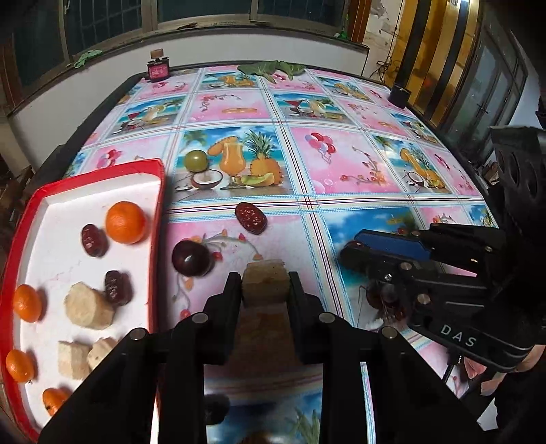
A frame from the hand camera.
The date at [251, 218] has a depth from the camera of 0.16 m.
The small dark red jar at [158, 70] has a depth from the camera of 0.38 m.
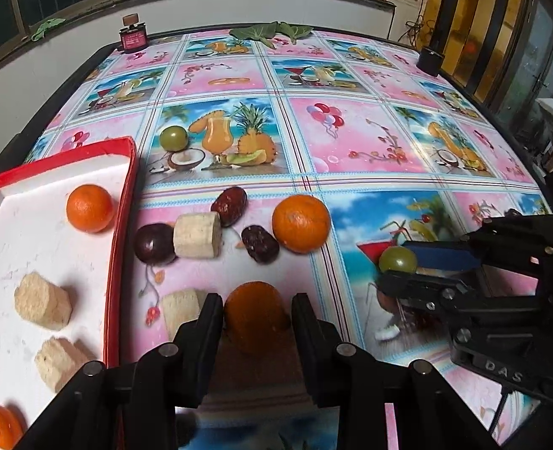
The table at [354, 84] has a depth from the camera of 0.33 m.
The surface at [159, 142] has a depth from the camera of 0.23 m.
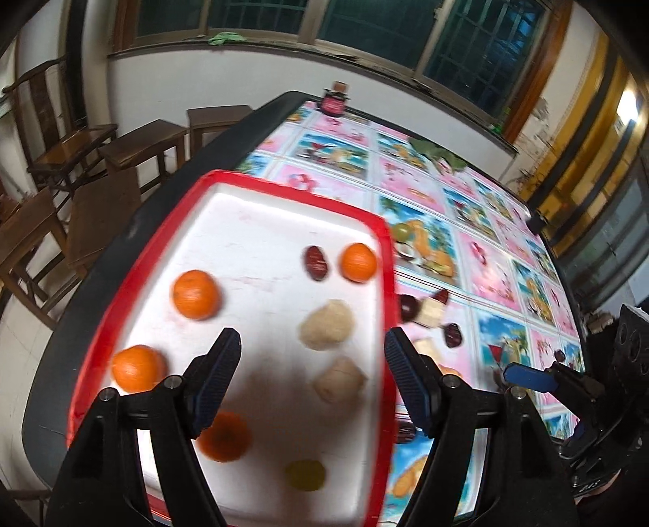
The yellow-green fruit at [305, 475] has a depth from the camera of 0.11 m.
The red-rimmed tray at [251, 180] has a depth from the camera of 0.25 m.
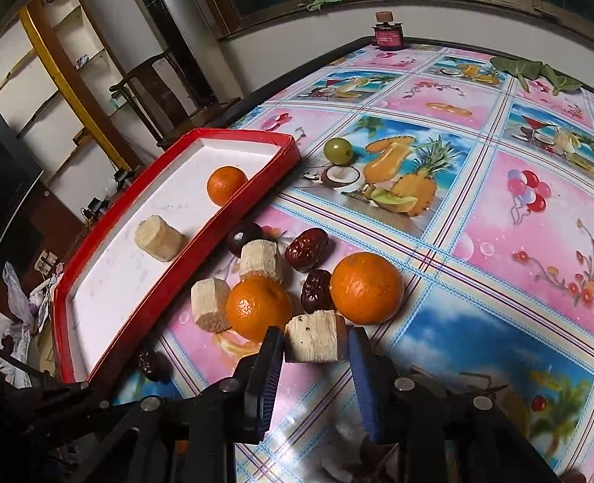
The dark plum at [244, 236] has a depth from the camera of 0.18 m.
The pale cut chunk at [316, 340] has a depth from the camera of 0.12 m.
